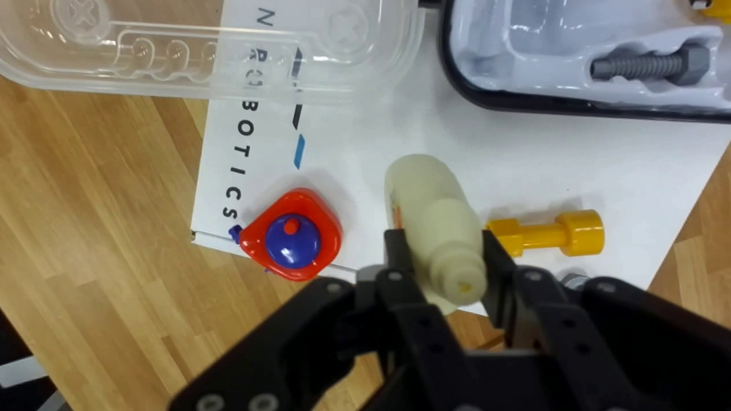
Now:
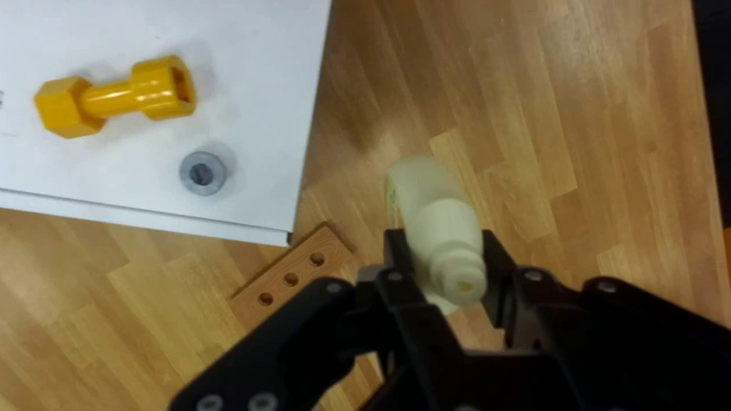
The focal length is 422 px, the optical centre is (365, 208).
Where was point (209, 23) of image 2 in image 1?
[610, 184]
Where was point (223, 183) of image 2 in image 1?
hidden
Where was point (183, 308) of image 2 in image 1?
hidden
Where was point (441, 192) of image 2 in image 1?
moved
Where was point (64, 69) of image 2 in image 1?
[491, 206]
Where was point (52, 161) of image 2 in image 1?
hidden
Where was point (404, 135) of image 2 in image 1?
hidden
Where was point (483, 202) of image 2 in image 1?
[708, 297]
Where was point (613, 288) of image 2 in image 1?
on the gripper
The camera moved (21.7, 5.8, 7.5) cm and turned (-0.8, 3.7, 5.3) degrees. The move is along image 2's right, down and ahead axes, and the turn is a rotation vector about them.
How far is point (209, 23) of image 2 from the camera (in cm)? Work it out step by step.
Match in image 1: (610, 184)
Lens distortion: small
With the camera's turn undone = (610, 184) rotated by (0.8, -3.7, -5.3) degrees = (572, 158)
Disparity in x = 572 − 209 = 363 px
Pixels from centre = 572 − 365 = 207 px
Depth = (focal length × move right − pixels from centre × move ahead) ÷ disparity = (422 × 21.7 − 207 × 7.5) ÷ 363 = (9157.4 − 1552.5) ÷ 363 = 7604.9 ÷ 363 = 21.0 cm
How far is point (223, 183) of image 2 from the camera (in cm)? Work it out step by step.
Match in image 1: hidden, so can't triangulate
Estimated depth ≈ 23.3 cm
